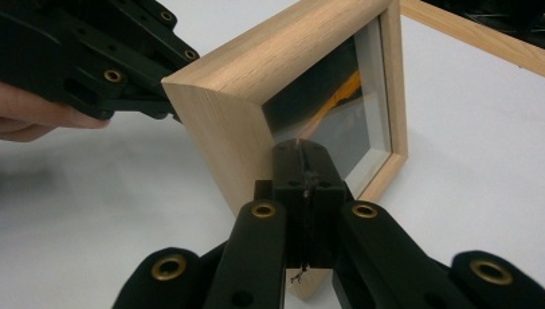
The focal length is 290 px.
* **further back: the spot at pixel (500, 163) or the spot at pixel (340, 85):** spot at pixel (500, 163)
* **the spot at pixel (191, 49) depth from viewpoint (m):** 0.14
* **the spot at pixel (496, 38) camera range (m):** 0.36
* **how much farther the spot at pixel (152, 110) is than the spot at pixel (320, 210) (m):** 0.04
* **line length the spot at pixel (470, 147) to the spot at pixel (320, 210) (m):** 0.20
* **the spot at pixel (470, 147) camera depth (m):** 0.22
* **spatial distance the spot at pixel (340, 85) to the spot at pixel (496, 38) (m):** 0.34
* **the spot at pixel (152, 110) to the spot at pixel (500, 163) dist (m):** 0.24
